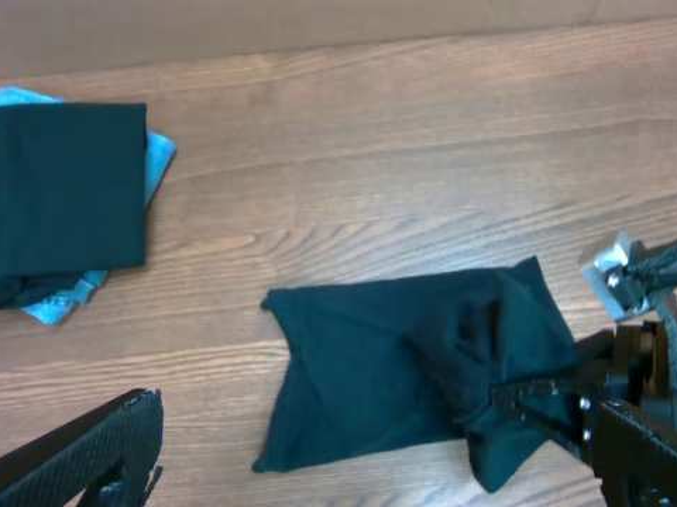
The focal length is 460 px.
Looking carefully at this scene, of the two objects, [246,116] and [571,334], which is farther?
[246,116]

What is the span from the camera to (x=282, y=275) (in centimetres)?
51.5

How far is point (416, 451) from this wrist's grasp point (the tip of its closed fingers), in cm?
39.6

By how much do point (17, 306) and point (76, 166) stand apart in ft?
0.482

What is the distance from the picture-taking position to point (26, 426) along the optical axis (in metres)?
0.488

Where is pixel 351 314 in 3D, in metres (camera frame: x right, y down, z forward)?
(0.015, 0.065, 0.486)

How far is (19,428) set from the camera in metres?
0.487

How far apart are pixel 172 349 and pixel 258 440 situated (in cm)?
13.2

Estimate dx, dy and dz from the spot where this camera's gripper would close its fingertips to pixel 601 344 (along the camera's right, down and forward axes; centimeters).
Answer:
(15.7, 2.3, 17.7)

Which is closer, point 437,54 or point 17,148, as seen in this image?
point 17,148

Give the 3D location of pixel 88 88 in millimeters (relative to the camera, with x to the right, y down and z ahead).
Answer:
(-316, -211, 612)

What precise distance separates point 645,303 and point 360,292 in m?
0.308

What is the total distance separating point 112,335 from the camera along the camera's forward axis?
1.671 feet

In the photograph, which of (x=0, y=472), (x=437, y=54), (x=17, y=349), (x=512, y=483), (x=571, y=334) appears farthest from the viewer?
(x=437, y=54)

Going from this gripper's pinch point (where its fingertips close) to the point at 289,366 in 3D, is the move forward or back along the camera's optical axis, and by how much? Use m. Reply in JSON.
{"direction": "forward", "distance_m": 0.378}

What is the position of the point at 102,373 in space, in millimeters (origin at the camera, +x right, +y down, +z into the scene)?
(-244, 125, 497)

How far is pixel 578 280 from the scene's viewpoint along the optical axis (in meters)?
0.487

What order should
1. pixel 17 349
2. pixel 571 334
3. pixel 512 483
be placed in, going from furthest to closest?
1. pixel 17 349
2. pixel 571 334
3. pixel 512 483

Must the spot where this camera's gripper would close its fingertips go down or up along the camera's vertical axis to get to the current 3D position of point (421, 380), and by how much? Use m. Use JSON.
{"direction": "down", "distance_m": 0.097}

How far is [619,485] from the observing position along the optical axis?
0.081 meters

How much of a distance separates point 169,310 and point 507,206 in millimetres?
395

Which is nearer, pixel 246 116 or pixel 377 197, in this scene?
pixel 377 197

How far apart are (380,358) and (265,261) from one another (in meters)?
0.167

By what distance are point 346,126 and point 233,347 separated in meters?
0.292

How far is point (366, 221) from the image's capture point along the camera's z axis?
1.731 feet

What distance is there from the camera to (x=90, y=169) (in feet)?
1.588

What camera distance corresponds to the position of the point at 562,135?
1.782ft
